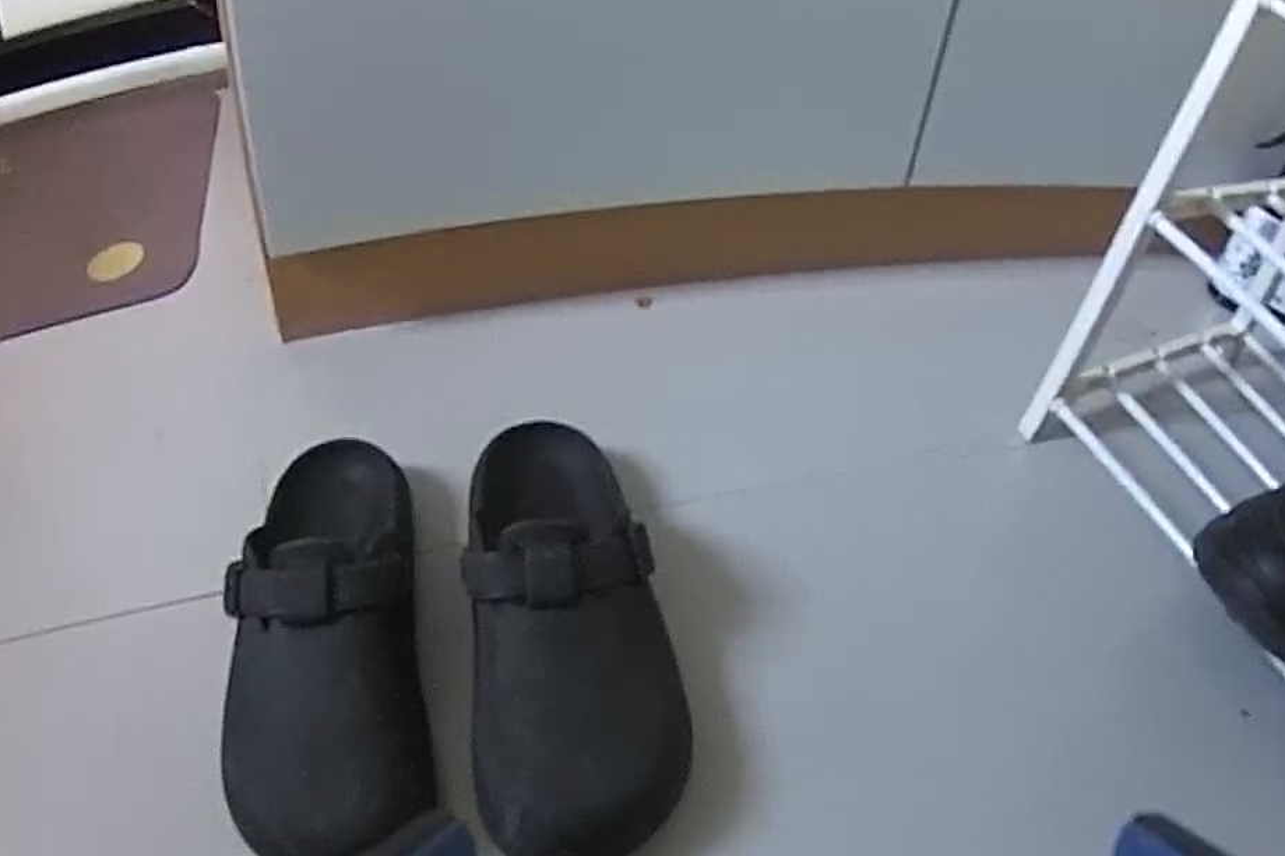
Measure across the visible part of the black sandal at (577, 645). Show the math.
Physical size ≈ 10.6 cm
Edges: (475, 651), (669, 640)
Size in the image = √((669 − 475)² + (651 − 640)²) = 194 px
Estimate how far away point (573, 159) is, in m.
0.668
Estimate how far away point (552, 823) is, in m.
0.483
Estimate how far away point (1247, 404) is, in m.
0.849
